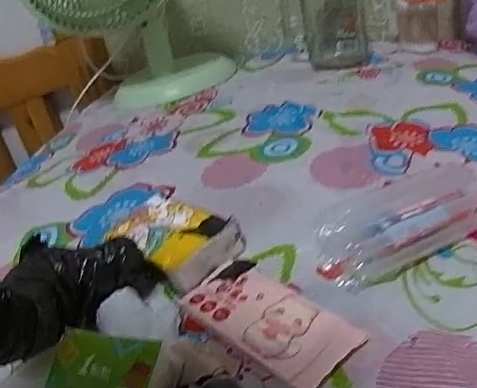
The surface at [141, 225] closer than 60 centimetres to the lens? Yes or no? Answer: yes
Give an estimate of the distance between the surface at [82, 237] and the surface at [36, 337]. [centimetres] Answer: about 15.0 centimetres
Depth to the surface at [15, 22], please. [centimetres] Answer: about 71.6 centimetres
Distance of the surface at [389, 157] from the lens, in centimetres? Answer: about 31.7 centimetres
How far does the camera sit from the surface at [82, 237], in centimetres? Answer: about 32.0 centimetres
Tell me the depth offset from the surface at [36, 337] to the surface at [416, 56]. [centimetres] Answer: about 36.3 centimetres
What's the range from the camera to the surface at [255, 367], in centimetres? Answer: about 18.6 centimetres
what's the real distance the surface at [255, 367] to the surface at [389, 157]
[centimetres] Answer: about 19.6 centimetres
